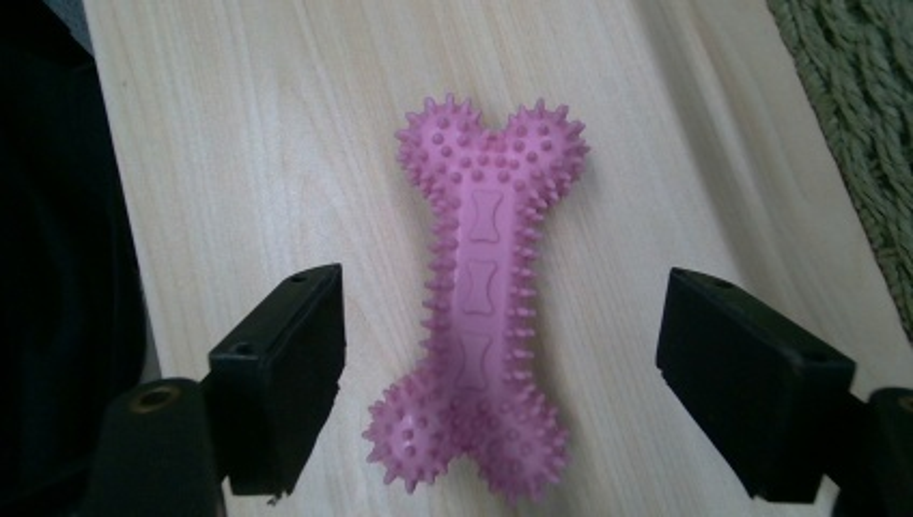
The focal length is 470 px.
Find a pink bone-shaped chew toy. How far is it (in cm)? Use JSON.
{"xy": [468, 406], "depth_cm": 13.0}
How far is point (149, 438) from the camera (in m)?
0.058
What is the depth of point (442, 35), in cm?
17.4
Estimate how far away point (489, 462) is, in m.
0.130
